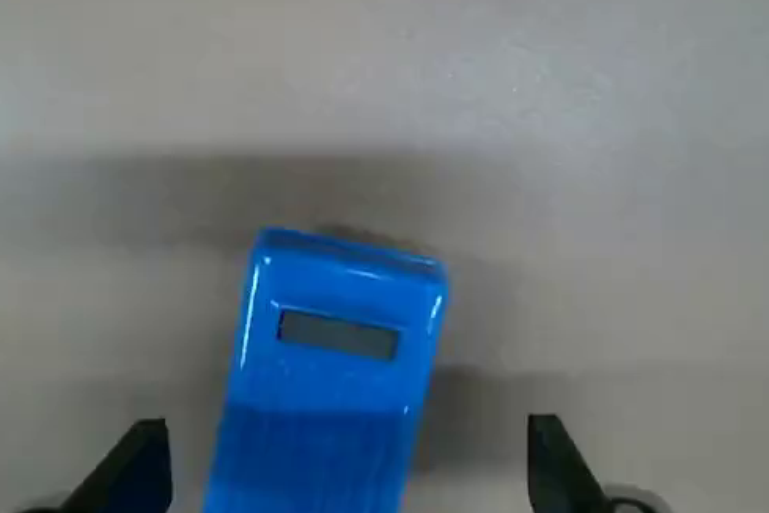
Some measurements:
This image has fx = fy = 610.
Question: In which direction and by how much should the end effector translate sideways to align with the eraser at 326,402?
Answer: left by 0.7 cm

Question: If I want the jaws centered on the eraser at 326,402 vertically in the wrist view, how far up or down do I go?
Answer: up by 0.5 cm

